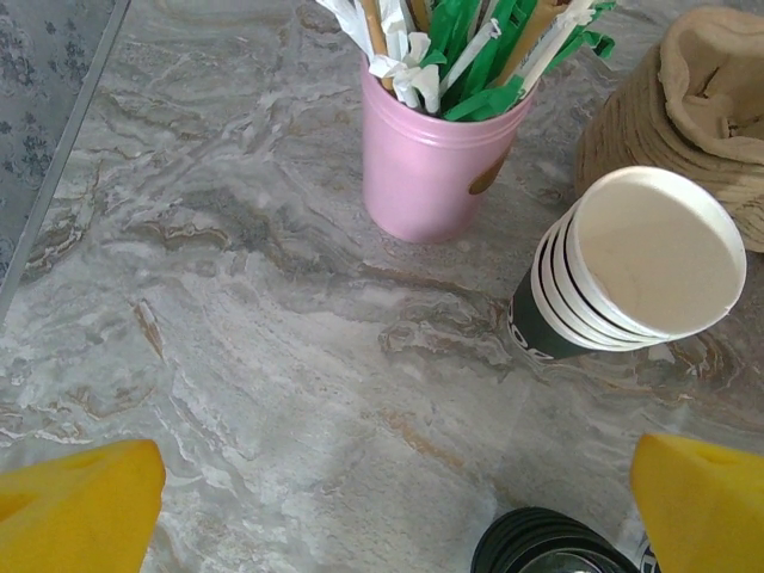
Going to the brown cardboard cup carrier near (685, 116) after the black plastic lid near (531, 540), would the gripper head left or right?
right
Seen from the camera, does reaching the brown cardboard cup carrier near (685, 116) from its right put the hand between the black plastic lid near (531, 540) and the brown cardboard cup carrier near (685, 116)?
no
